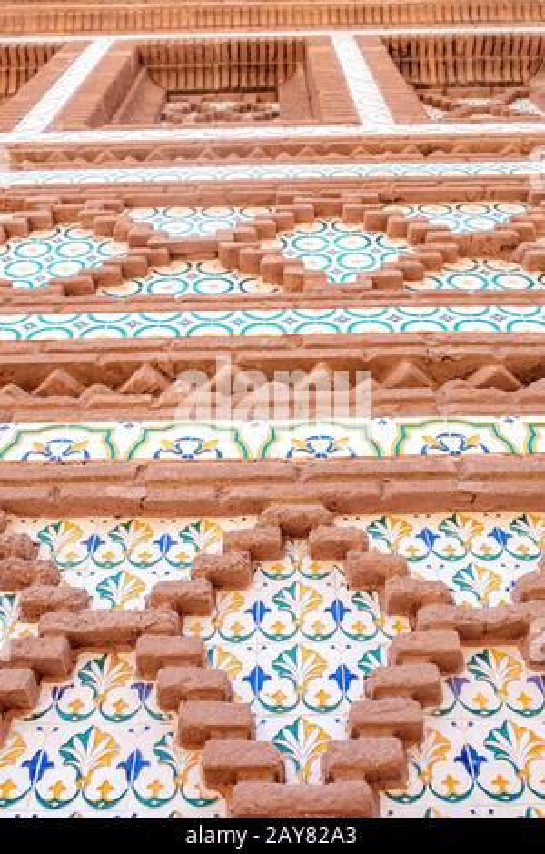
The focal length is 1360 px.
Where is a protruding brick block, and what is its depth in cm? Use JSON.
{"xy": [302, 800], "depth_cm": 264.3}
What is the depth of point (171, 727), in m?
2.787
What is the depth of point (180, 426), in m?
3.312
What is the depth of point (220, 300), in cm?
372.5
